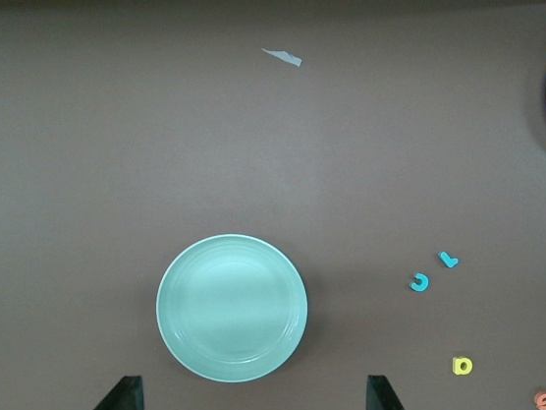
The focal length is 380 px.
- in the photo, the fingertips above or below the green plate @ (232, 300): Below.
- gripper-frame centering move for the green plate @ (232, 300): Left 5.6 centimeters, down 5.1 centimeters.
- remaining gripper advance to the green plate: 35.4 centimeters.
